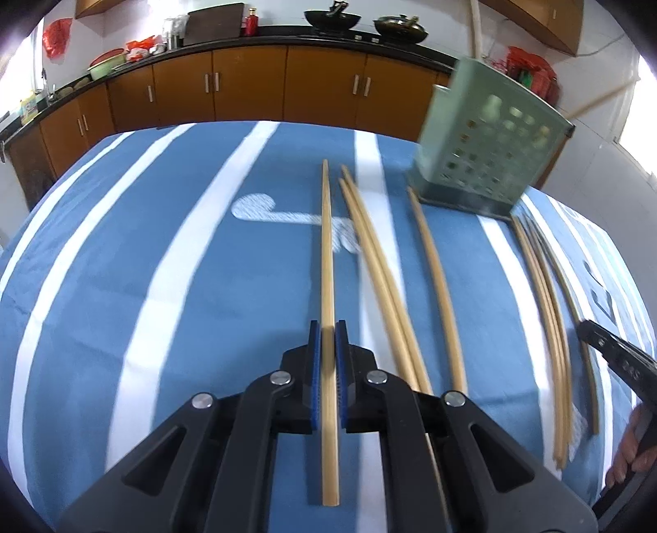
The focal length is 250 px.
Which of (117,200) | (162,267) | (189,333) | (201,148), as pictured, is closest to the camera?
(189,333)

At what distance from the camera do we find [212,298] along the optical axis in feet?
0.447

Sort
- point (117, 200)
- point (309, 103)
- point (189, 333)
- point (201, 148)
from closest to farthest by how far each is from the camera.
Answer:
1. point (189, 333)
2. point (117, 200)
3. point (201, 148)
4. point (309, 103)

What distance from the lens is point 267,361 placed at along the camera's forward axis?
119 millimetres

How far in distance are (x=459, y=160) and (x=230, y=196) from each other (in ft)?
0.655

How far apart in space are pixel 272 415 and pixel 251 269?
0.106 meters

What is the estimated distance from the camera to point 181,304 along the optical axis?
130mm

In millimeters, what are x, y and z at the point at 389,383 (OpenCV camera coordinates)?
(20, 37, 73)

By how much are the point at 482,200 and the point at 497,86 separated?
12.3 cm

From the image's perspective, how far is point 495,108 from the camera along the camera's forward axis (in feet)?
0.446

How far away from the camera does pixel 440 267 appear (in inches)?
6.62

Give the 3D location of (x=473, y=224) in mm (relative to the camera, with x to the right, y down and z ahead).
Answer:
(145, -43, 218)

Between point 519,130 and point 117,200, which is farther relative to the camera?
point 117,200

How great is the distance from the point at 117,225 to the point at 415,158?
0.291m

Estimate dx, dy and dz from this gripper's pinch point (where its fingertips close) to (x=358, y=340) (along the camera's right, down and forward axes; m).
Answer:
(0.017, 0.005, 0.002)

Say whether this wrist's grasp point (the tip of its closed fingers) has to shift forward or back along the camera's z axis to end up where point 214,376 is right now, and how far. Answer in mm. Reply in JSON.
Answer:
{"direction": "back", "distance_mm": 21}

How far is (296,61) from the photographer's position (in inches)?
35.66

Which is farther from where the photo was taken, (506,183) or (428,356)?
(506,183)

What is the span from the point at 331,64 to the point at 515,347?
4.294ft

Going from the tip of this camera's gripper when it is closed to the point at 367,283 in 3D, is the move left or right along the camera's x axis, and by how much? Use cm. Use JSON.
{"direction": "right", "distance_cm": 2.5}

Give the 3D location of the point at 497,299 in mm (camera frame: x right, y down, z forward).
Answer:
(131, 24, 162)

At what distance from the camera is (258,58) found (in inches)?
34.26

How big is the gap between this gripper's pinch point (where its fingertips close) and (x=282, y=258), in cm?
5.9

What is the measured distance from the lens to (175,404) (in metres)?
0.095

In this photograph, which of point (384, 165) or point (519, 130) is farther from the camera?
point (384, 165)

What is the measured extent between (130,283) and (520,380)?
271mm

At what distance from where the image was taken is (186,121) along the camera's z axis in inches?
43.04
